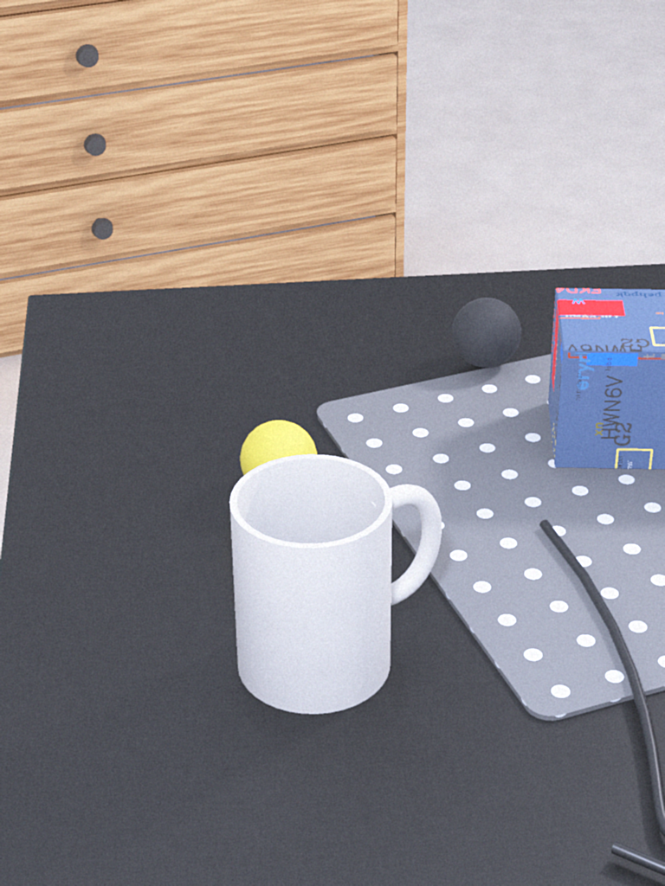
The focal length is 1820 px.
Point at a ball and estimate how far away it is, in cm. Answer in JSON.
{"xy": [486, 332], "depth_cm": 110.0}
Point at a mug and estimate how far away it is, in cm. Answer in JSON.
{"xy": [319, 590], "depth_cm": 82.6}
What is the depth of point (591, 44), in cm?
326.6
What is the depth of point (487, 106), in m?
3.03
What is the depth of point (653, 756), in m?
0.83
